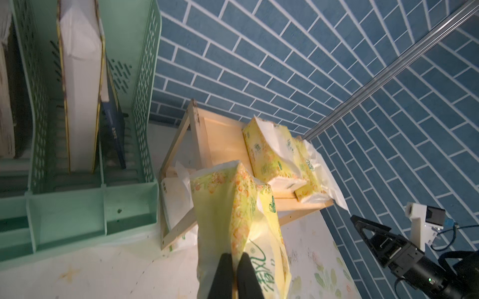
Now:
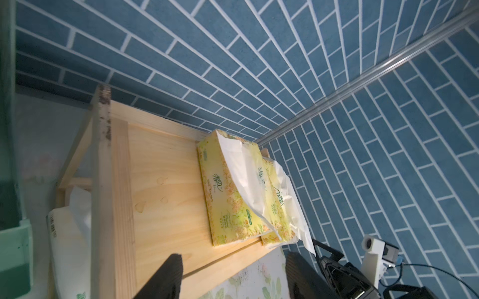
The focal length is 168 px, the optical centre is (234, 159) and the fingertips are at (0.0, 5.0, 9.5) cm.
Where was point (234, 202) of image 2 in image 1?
[269, 156]
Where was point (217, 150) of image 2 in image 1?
[255, 128]
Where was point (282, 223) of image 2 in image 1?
[310, 179]
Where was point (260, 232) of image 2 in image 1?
[289, 177]
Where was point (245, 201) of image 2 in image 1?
[276, 156]
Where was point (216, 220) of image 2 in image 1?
[258, 171]
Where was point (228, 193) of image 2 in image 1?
[264, 152]
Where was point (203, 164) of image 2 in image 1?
[247, 140]
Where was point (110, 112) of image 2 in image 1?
[197, 111]
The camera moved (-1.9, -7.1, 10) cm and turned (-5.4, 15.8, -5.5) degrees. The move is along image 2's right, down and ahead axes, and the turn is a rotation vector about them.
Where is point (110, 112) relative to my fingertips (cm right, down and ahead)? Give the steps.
Same point in image 1: (197, 111)
Lens distortion: small
With the camera's turn undone = (197, 111) rotated by (5.4, -15.8, 5.5) degrees = (148, 81)
Shift in x = 148 - 110 = 38 px
Pixels from centre = 148 - 234 = -86 px
Depth = (focal length * move right - pixels from centre * move ahead) / shift = (168 * (-1.9) - (-86) * 10) / 38 = (-319.2 - (-860)) / 38 = 540.8 / 38 = 14.2 cm
Right of the camera ~ -10.4 cm
Down from the camera ~ -3.8 cm
From the fingertips = (right, down, depth) - fingertips = (-10.4, -3.8, 14.2) - (0.0, 5.0, 9.5) = (-10.4, -8.8, 4.7) cm
Between the fingers? no
